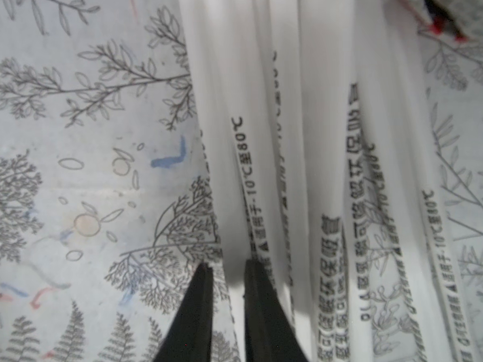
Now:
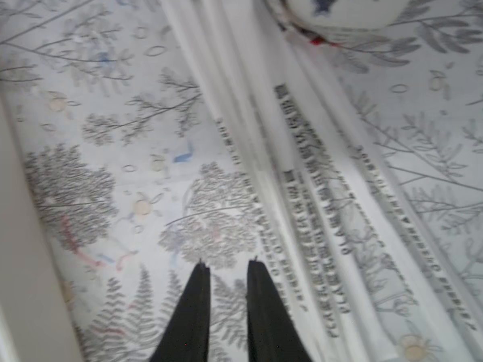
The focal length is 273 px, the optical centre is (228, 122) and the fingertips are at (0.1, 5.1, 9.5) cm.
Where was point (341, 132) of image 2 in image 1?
[414, 169]
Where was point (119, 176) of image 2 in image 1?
[50, 174]
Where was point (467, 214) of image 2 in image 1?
out of view
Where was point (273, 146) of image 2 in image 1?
[316, 174]
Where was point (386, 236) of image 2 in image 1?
[422, 303]
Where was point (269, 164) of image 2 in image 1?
[303, 199]
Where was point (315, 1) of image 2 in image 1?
out of view
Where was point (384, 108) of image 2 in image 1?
[467, 143]
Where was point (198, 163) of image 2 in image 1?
[191, 173]
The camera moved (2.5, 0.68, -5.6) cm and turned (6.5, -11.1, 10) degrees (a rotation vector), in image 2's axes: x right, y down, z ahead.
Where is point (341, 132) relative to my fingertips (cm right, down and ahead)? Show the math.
In image 1: (414, 169)
Lens distortion: small
With the camera's turn undone = (414, 169) rotated by (-6.5, 11.1, -10) degrees = (520, 168)
Shift in x = 520 − 341 = 179 px
Pixels from centre = 520 − 228 = 292 px
Depth = (focal length × move right − pixels from centre × move ahead) ÷ shift = (273 × 2.5 − 292 × (-5.6)) ÷ 179 = (682.5 − (-1635.2)) ÷ 179 = 2317.7 ÷ 179 = 12.9 cm
Right of the camera = (x − centre x) × depth ÷ focal length = (341 − 228) × 12.9 ÷ 273 = 5.3 cm
Down from the camera = (y − centre y) × depth ÷ focal length = (132 − 122) × 12.9 ÷ 273 = 0.5 cm
From the fingertips = (right, down, depth) − fingertips = (5.3, 0.5, 12.9) − (0.1, 5.1, 9.5) = (5.2, -4.6, 3.4) cm
Would the fingertips close on that exact spot? no
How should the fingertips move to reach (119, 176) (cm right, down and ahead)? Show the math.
In image 1: (50, 174)
Lens distortion: small
With the camera's turn undone = (50, 174) rotated by (-6.5, 11.1, -10) degrees = (126, 224)
Shift in y = 224 − 176 = 48 px
Pixels from centre = 224 − 122 = 102 px
Depth = (focal length × move down − pixels from centre × move ahead) ÷ shift = (273 × 0.68 − 102 × (-5.6)) ÷ 48 = (185.64 − (-571.2)) ÷ 48 = 756.84 ÷ 48 = 15.8 cm
Right of the camera = (x − centre x) × depth ÷ focal length = (119 − 228) × 15.8 ÷ 273 = -6.3 cm
Down from the camera = (y − centre y) × depth ÷ focal length = (176 − 122) × 15.8 ÷ 273 = 3.1 cm
From the fingertips = (right, down, depth) − fingertips = (-6.3, 3.1, 15.8) − (0.1, 5.1, 9.5) = (-6.4, -2.0, 6.3) cm
Would the fingertips close on that exact spot? no
